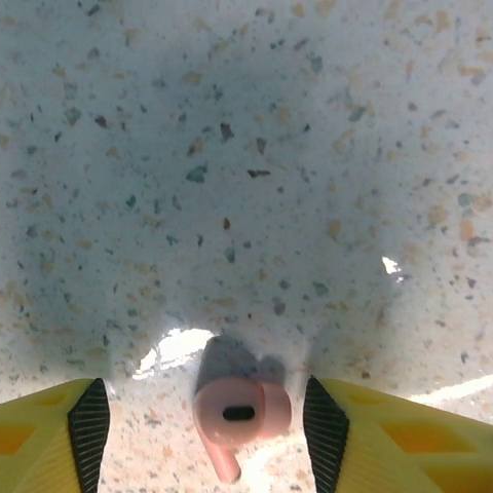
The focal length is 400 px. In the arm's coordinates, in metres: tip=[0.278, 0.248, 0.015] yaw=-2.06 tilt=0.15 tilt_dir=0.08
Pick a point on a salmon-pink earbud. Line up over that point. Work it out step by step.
Salmon-pink earbud: at (236, 412)
Spot straight below the gripper: (205, 399)
Error right in the image ≈ 0.007 m
Error up in the image ≈ 0.002 m
Image right, in the arm's axes = (cos(yaw), sin(yaw)) = (cos(-2.06), sin(-2.06)) = (-0.470, -0.883)
Image up, in the arm's axes = (-sin(yaw), cos(yaw)) = (0.883, -0.470)
Move = error right × image right + error up × image up = 0.007 × (-0.470, -0.883) + 0.002 × (0.883, -0.470) = (-0.002, -0.007) m
Goal = tip + move = (0.278, 0.248) + (-0.002, -0.007) = (0.276, 0.241) m
Distance to move = √((-0.002)² + (-0.007)²) = 0.007 m
Lined up before the move (within 0.02 m)? 0.007 < 0.02, so yes
